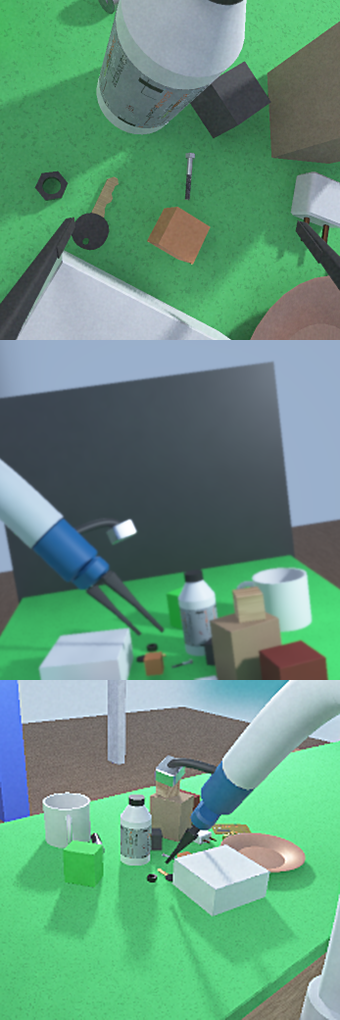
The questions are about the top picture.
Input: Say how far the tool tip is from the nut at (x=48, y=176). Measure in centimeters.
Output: Approx. 8.6 centimeters.
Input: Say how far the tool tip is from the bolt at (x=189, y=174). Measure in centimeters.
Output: Approx. 6.5 centimeters.
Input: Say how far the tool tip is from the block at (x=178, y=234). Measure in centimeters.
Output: Approx. 3.2 centimeters.
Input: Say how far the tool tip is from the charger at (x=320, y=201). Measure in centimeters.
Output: Approx. 13.0 centimeters.
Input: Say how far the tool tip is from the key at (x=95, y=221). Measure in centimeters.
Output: Approx. 6.4 centimeters.
